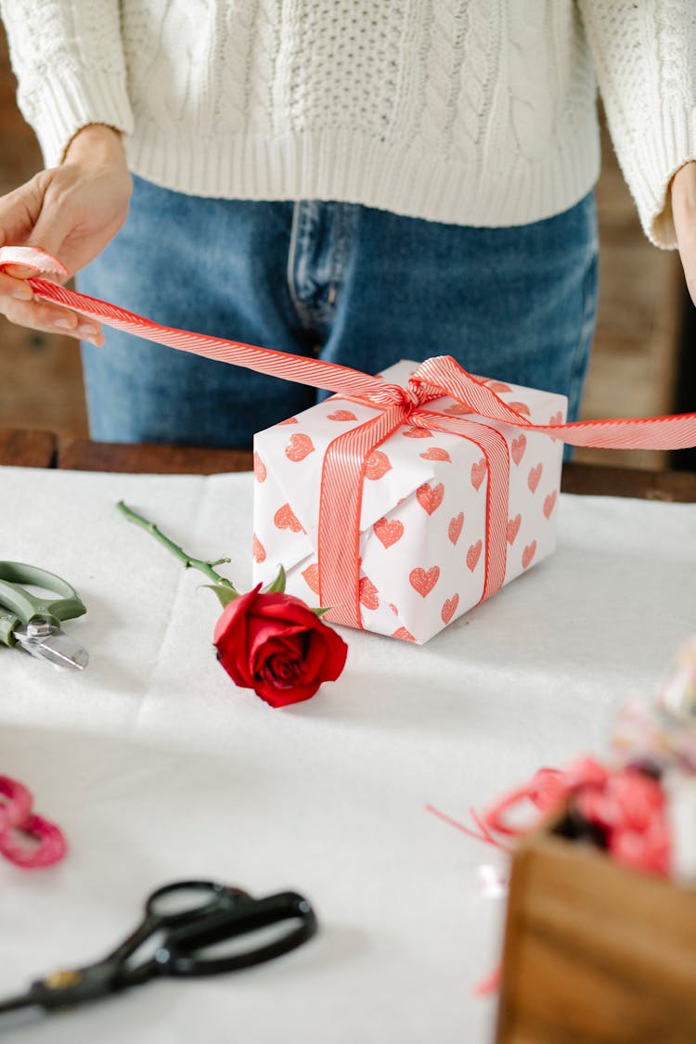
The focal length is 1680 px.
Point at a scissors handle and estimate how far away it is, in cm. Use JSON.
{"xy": [231, 929], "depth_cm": 77.1}
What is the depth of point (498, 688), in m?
0.953
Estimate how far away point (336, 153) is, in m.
1.175
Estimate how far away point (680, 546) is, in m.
1.111
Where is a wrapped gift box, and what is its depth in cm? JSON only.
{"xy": [409, 506], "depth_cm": 96.3}
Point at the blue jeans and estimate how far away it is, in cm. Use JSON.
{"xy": [328, 307], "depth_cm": 126.1}
